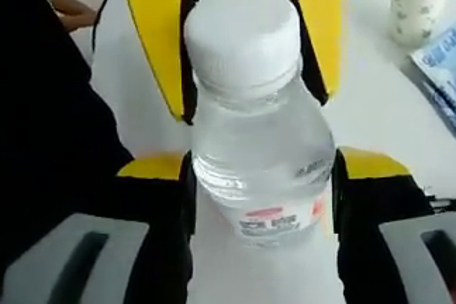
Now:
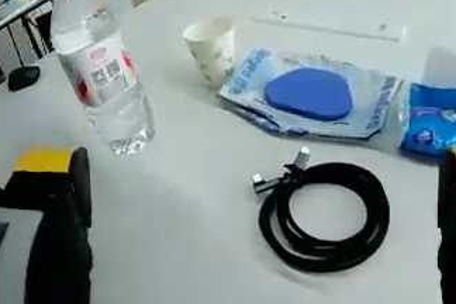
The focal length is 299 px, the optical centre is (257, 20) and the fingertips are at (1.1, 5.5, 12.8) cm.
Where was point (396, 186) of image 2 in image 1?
out of view
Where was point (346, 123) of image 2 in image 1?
out of view
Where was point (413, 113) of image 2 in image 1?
out of view
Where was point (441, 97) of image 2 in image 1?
out of view
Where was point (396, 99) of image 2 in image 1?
out of view
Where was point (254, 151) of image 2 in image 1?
[429, 146]
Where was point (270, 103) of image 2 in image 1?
out of view
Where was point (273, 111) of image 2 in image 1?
out of view
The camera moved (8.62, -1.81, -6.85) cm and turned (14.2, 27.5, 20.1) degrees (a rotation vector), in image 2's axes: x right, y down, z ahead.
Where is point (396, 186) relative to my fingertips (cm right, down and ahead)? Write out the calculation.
Match in image 1: out of view, so can't triangulate
Depth ≈ 22.6 cm
Right of the camera ≈ 13.0 cm
Down from the camera ≈ 15.6 cm
Offset = (right, down, depth) - fingertips = (13.0, 15.6, 22.6) - (1.1, 5.5, 12.8) = (11.9, 10.1, 9.8) cm
Between the fingers? no
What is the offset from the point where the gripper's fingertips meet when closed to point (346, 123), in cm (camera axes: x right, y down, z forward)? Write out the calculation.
Match in image 1: out of view, so can't triangulate
Depth ≈ 30.7 cm
Right of the camera ≈ 9.9 cm
Down from the camera ≈ 11.4 cm
Offset = (right, down, depth) - fingertips = (9.9, 11.4, 30.7) - (1.1, 5.5, 12.8) = (8.8, 5.9, 17.9) cm
Between the fingers? no
